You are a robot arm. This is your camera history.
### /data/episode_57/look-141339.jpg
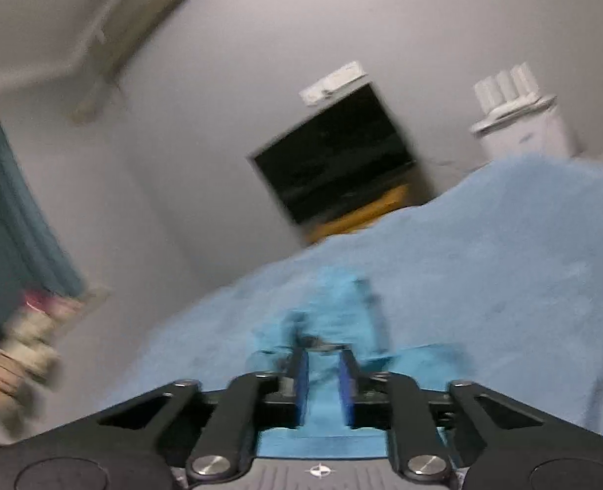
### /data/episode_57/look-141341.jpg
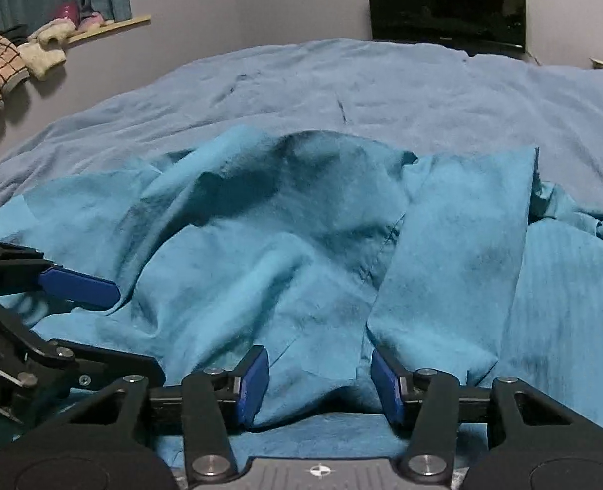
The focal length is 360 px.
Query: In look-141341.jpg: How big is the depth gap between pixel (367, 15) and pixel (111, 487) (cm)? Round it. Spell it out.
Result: one hundred sixty centimetres
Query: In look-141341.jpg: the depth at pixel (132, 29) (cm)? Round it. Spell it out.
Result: one hundred seventy-seven centimetres
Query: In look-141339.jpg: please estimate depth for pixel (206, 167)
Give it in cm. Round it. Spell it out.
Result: two hundred thirty-two centimetres
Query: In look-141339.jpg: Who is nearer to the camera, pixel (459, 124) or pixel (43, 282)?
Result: pixel (459, 124)
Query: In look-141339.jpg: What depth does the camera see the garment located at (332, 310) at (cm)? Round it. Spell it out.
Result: seventy centimetres
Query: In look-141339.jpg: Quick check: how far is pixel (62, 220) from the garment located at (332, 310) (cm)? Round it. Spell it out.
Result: two hundred thirty-six centimetres
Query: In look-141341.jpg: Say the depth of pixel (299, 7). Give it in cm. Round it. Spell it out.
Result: one hundred eighty-six centimetres
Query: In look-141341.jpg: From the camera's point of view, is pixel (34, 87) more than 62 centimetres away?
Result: yes
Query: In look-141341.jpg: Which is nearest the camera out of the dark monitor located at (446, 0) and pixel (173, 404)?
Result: pixel (173, 404)
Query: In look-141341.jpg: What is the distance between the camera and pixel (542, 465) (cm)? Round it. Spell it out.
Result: five centimetres
